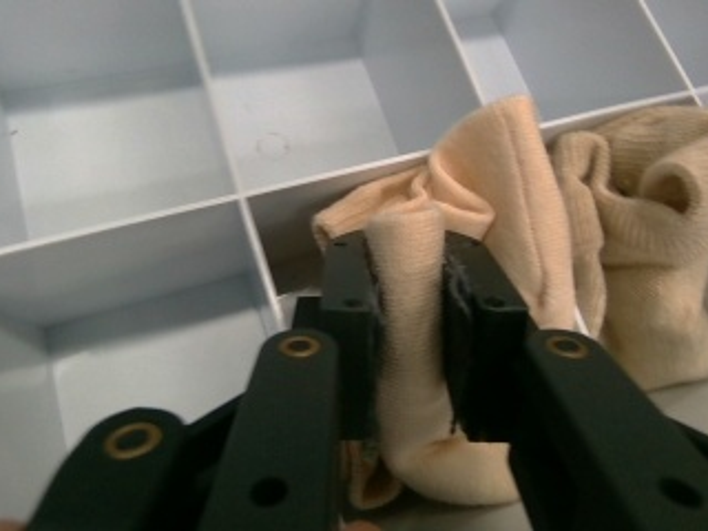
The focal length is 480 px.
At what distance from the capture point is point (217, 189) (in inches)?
6.15

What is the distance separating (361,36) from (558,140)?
8.8 centimetres

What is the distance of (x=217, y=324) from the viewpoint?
0.468 ft

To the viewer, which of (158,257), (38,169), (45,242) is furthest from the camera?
(38,169)

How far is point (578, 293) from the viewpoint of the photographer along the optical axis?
0.395 ft

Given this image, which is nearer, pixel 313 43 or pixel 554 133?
pixel 554 133

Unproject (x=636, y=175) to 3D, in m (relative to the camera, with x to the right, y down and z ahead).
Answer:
(0.069, -0.022, 0.116)

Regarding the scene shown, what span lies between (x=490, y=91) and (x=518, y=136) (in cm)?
9.9

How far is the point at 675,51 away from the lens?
186mm

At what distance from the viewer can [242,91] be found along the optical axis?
0.551ft

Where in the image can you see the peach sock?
[432, 366]

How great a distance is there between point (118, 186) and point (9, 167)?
3.1cm

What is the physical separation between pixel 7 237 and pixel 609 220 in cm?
15.6

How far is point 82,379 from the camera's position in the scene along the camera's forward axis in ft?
0.436

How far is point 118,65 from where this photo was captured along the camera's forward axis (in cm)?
15.7

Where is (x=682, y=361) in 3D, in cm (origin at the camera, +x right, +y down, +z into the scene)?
(8.7, 2.5, 12.6)

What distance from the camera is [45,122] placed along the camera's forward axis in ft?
0.504

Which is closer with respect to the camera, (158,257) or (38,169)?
(158,257)
